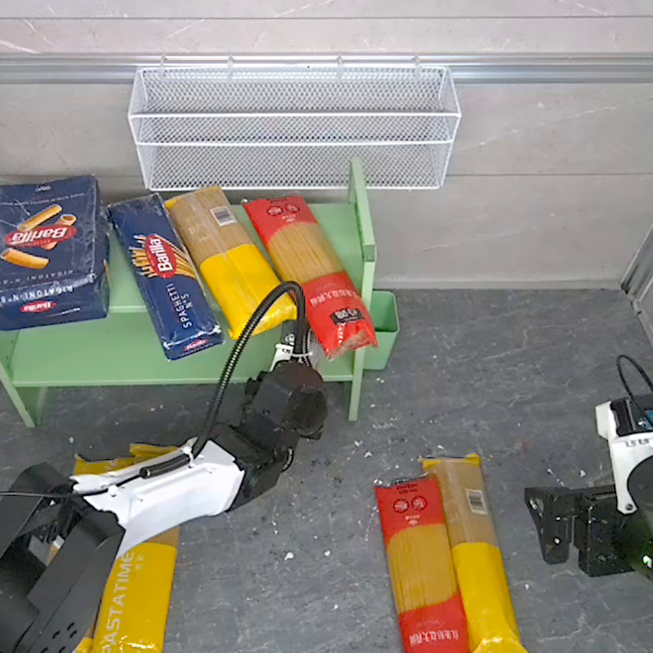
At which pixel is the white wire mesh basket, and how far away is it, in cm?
(183, 139), 95.2 cm
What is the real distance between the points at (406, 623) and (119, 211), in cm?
64.5
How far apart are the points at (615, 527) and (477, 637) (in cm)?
33.6
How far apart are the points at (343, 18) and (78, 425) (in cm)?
70.6
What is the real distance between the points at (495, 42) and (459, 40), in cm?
4.9
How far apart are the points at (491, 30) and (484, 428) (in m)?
0.571
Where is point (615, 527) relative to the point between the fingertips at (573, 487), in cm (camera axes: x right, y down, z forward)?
-1.0, 1.1, -10.3
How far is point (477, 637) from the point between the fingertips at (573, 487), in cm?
27.3
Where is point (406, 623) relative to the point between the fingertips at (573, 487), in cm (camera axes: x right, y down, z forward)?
-12.6, 21.0, 19.0
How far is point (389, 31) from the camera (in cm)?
90.7
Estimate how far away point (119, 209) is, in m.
0.894
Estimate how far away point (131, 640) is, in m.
0.822
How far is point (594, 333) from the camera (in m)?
1.167
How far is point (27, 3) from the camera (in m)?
0.875
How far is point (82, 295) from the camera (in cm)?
77.4
